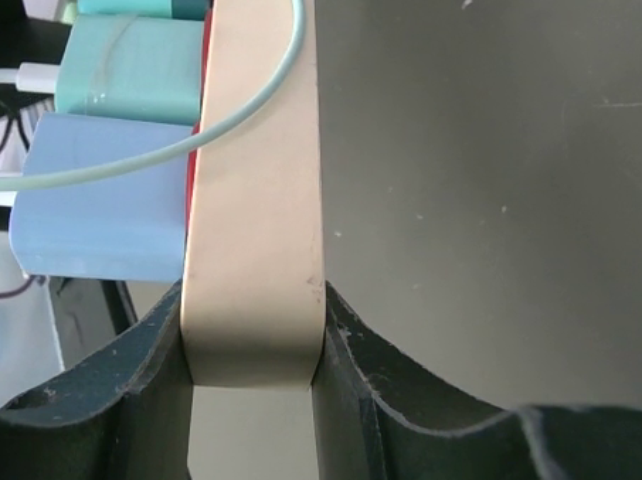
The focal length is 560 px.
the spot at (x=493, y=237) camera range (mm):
192
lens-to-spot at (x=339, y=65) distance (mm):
254
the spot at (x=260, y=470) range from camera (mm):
286
